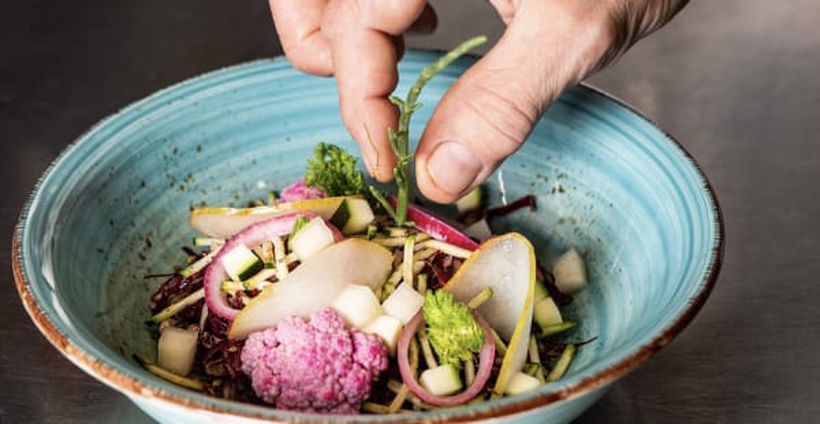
[request] How far is the pink cauliflower floret at pixel (x=313, y=364) away from the red onion ring at pixel (x=249, y=240)?
[reply] About 0.061 m.
[request] what depth is the red onion ring at pixel (x=249, y=240) at
[reply] About 0.493 m.
[request] Give the depth of the green broccoli floret at pixel (x=451, y=328) relative to the camera.
[reply] About 0.451 m.
